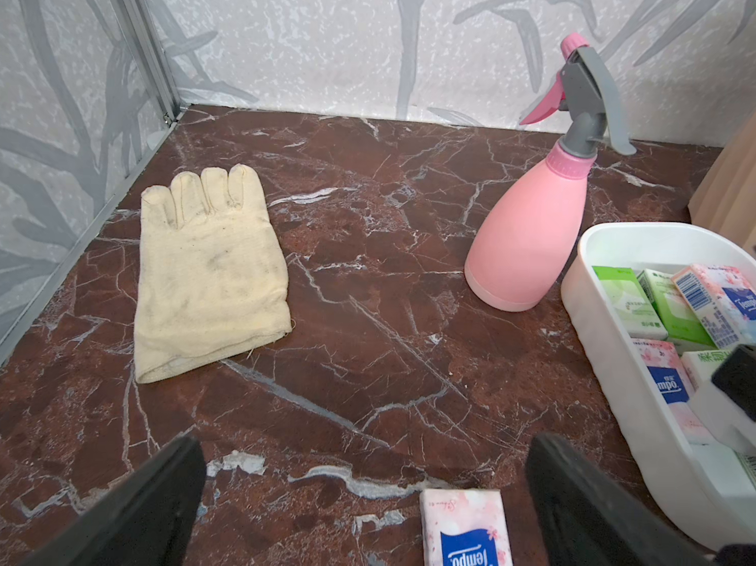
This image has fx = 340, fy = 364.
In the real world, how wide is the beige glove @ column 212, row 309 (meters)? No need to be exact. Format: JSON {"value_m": 0.14}
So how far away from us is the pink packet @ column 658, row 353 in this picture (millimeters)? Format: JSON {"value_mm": 285}
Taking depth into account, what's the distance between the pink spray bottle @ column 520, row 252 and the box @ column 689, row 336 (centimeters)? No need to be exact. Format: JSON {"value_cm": 17}
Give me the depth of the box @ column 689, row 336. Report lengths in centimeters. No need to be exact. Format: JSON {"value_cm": 30}
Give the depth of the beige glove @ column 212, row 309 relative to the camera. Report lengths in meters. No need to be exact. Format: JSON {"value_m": 0.32}
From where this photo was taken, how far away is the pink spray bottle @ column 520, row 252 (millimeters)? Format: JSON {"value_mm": 289}
